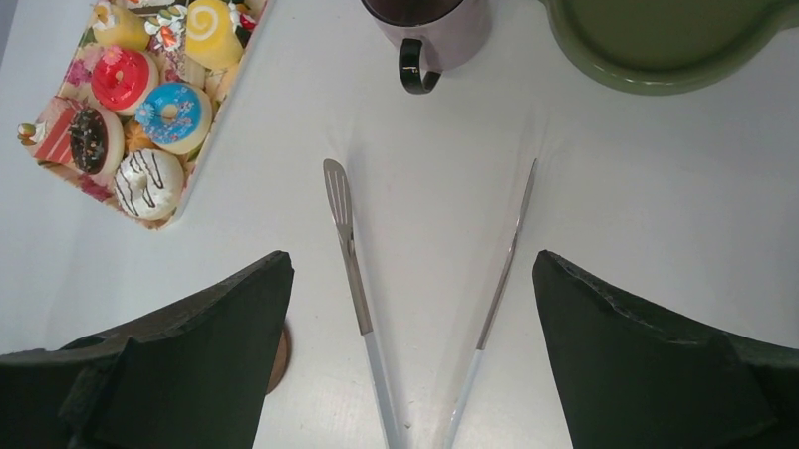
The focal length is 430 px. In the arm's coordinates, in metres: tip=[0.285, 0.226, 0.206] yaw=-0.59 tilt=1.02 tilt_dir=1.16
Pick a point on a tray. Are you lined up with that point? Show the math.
Tray: at (658, 30)
Where the gripper would land if lowered vertically: (483, 256)
Offset right in the image ≈ 0.134 m
Offset up in the image ≈ 0.170 m
Image right, in the arm's axes = (cos(yaw), sin(yaw)) = (cos(-0.59), sin(-0.59)) = (0.831, -0.556)
Image up, in the arm's axes = (-sin(yaw), cos(yaw)) = (0.556, 0.831)
Move = offset right * image right + offset up * image up = 0.134 * (0.831, -0.556) + 0.170 * (0.556, 0.831) = (0.206, 0.067) m
New position = tip + move = (0.285, 0.226) + (0.206, 0.067) = (0.491, 0.293) m
Length of the move = sqrt(0.206^2 + 0.067^2) = 0.217 m
Lined up (within 0.02 m)? 0.217 >= 0.02, so no
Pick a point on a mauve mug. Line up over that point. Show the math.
Mauve mug: at (426, 5)
Where the gripper would land if lowered vertically: (483, 256)
Offset right in the image ≈ -0.040 m
Offset up in the image ≈ 0.203 m
Image right, in the arm's axes = (cos(yaw), sin(yaw)) = (cos(-0.59), sin(-0.59)) = (0.831, -0.556)
Image up, in the arm's axes = (-sin(yaw), cos(yaw)) = (0.556, 0.831)
Move = offset right * image right + offset up * image up = -0.040 * (0.831, -0.556) + 0.203 * (0.556, 0.831) = (0.080, 0.191) m
New position = tip + move = (0.285, 0.226) + (0.080, 0.191) = (0.365, 0.417) m
Length of the move = sqrt(0.080^2 + 0.191^2) = 0.207 m
Lined up already (within 0.02 m)? 0.207 >= 0.02, so no
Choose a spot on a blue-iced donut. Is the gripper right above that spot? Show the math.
Blue-iced donut: at (174, 115)
Where the gripper would land if lowered vertically: (483, 256)
Offset right in the image ≈ -0.286 m
Offset up in the image ≈ 0.131 m
Image right, in the arm's axes = (cos(yaw), sin(yaw)) = (cos(-0.59), sin(-0.59)) = (0.831, -0.556)
Image up, in the arm's axes = (-sin(yaw), cos(yaw)) = (0.556, 0.831)
Move = offset right * image right + offset up * image up = -0.286 * (0.831, -0.556) + 0.131 * (0.556, 0.831) = (-0.165, 0.268) m
New position = tip + move = (0.285, 0.226) + (-0.165, 0.268) = (0.120, 0.494) m
Length of the move = sqrt((-0.165)^2 + 0.268^2) = 0.315 m
Lined up (within 0.02 m)? 0.315 >= 0.02, so no
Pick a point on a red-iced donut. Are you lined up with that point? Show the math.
Red-iced donut: at (124, 78)
Where the gripper would land if lowered vertically: (483, 256)
Offset right in the image ≈ -0.346 m
Offset up in the image ≈ 0.172 m
Image right, in the arm's axes = (cos(yaw), sin(yaw)) = (cos(-0.59), sin(-0.59)) = (0.831, -0.556)
Image up, in the arm's axes = (-sin(yaw), cos(yaw)) = (0.556, 0.831)
Move = offset right * image right + offset up * image up = -0.346 * (0.831, -0.556) + 0.172 * (0.556, 0.831) = (-0.192, 0.335) m
New position = tip + move = (0.285, 0.226) + (-0.192, 0.335) = (0.093, 0.561) m
Length of the move = sqrt((-0.192)^2 + 0.335^2) = 0.386 m
Lined up (within 0.02 m)? 0.386 >= 0.02, so no
